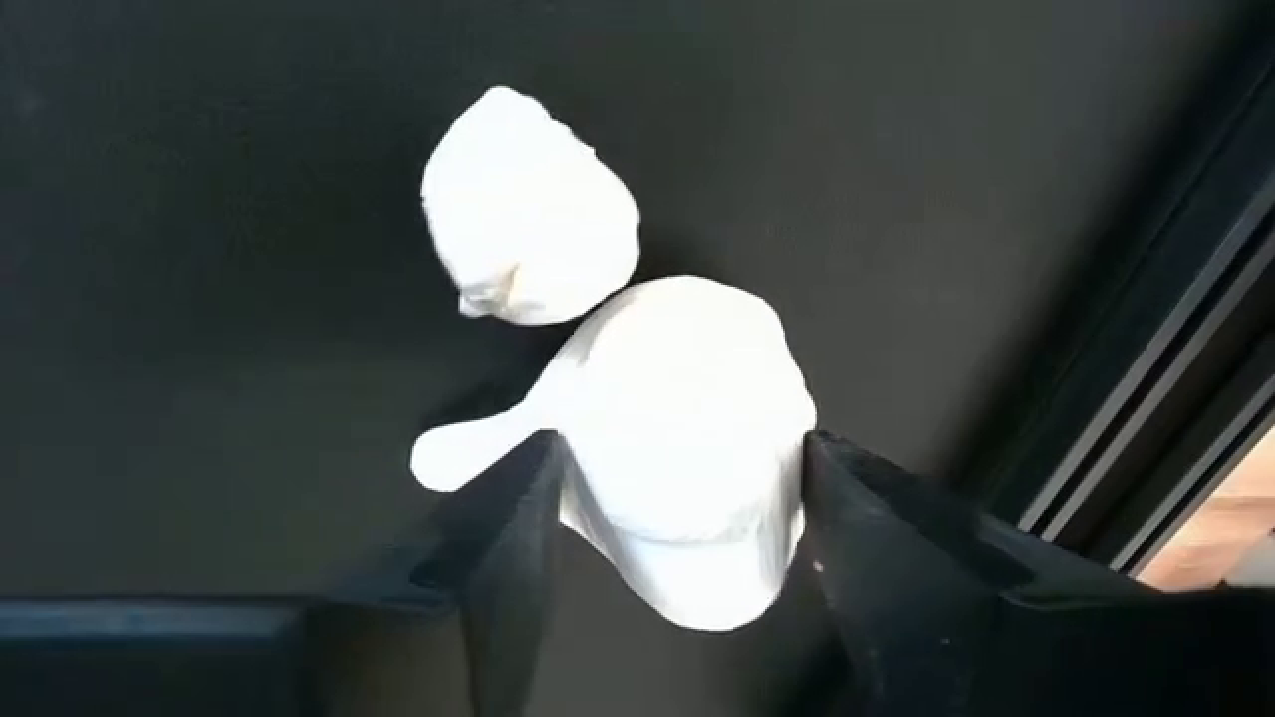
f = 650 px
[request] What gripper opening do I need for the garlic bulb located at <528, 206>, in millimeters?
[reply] Somewhere near 33 mm.
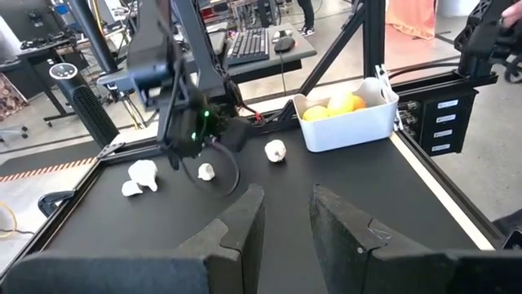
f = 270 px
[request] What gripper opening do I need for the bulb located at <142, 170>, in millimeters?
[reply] Somewhere near 55 mm.
